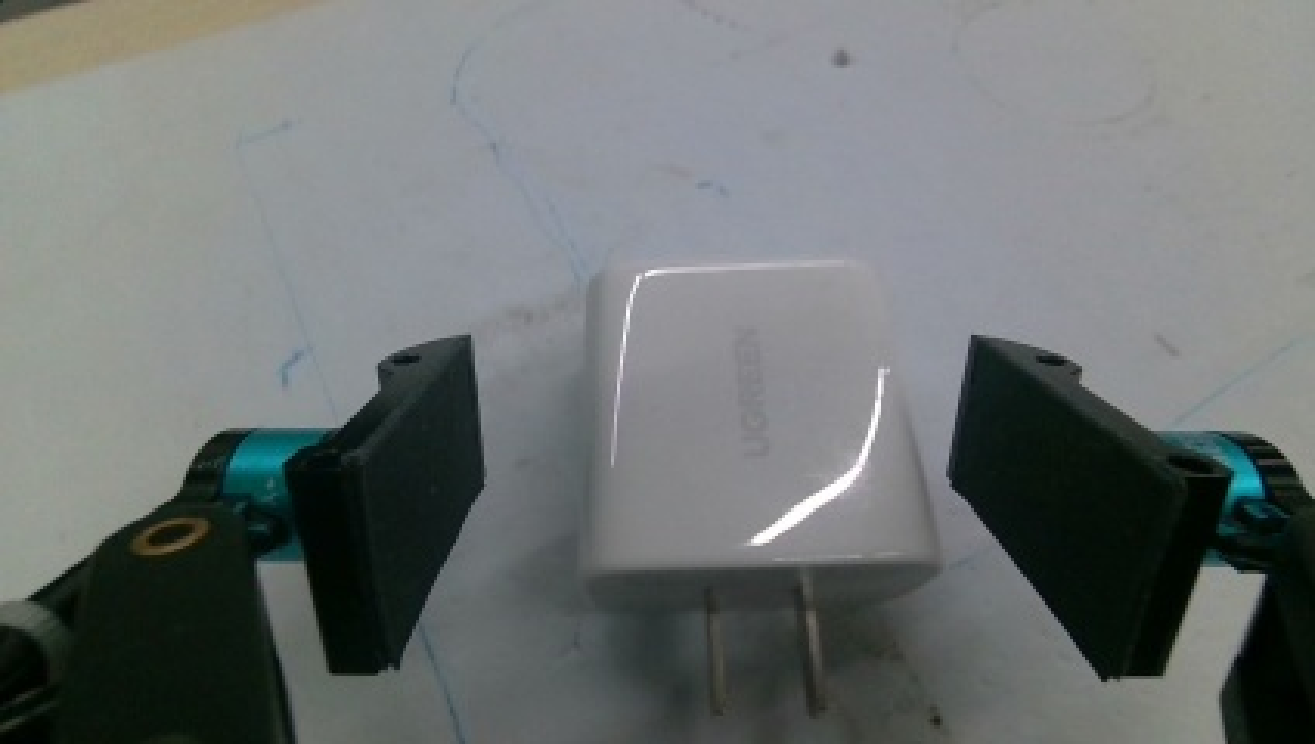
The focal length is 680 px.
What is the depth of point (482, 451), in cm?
11.2
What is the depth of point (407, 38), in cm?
17.9
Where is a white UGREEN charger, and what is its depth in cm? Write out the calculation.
Location: (755, 506)
Endpoints: (590, 486), (922, 486)
Apparent size = 922 - 590 = 332 px
Real size ≈ 4.5 cm
Distance = focal length * real size / apparent size = 680 * 4.5 / 332 = 9.2 cm
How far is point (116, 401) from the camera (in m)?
0.125
